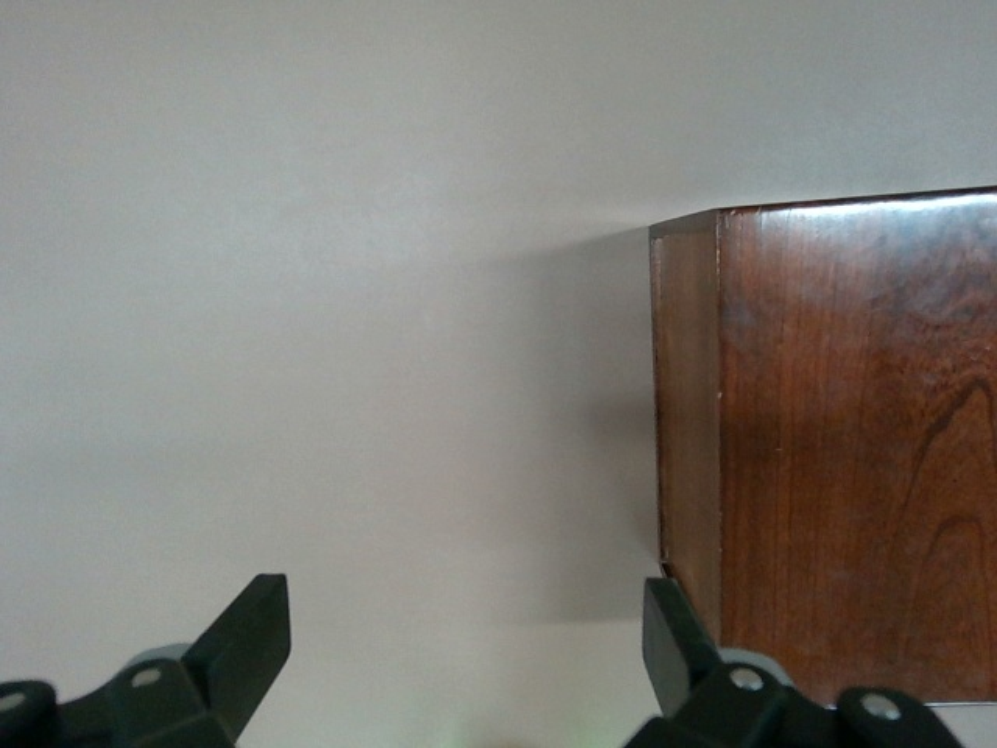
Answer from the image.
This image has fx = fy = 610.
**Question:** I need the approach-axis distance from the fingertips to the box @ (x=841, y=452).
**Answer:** 22.0 cm along the approach axis.

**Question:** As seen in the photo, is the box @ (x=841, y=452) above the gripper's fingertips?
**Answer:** Yes.

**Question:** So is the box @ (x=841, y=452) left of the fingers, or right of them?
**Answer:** Should be right.

